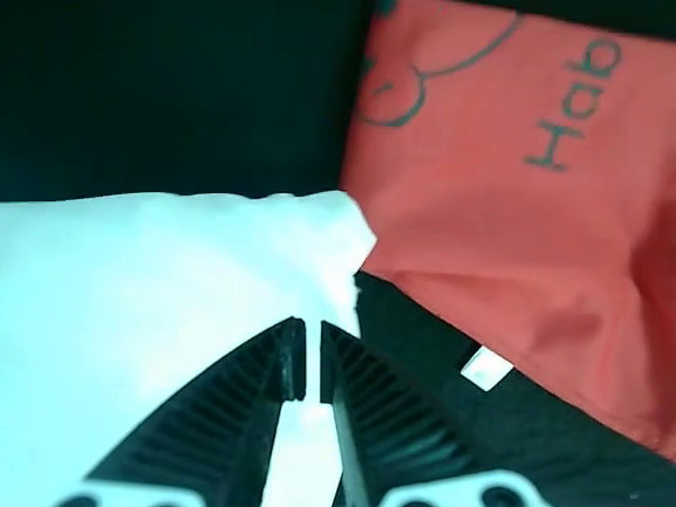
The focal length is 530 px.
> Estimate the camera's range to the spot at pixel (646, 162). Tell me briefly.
Estimated at 19.6 cm.
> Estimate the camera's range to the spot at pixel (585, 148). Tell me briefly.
Estimated at 19.5 cm.
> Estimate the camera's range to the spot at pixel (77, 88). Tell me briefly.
Estimated at 20.9 cm.
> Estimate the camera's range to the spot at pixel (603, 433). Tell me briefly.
Estimated at 22.5 cm.
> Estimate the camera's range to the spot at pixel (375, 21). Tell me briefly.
Estimated at 20.0 cm.
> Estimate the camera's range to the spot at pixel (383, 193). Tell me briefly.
Estimated at 19.2 cm.
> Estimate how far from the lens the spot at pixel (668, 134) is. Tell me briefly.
It's roughly 19.4 cm from the lens.
